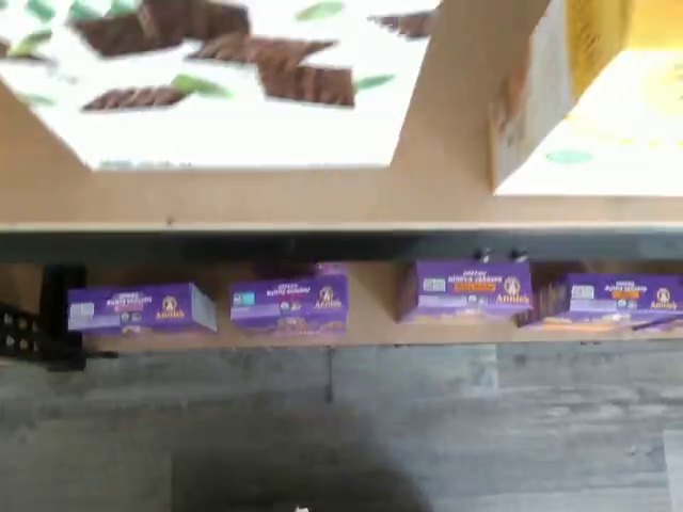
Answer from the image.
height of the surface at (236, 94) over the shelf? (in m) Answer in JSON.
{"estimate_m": 0.082}
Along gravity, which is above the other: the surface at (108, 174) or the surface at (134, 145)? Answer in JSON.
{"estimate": "surface at (134, 145)"}
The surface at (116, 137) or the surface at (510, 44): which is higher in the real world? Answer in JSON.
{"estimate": "surface at (116, 137)"}
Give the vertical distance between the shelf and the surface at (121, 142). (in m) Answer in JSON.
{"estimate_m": 0.038}
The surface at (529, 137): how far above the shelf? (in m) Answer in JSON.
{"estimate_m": 0.055}
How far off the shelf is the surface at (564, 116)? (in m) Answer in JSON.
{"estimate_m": 0.092}
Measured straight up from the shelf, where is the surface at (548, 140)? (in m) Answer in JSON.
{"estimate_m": 0.072}
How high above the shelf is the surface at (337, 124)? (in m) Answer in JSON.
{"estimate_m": 0.054}
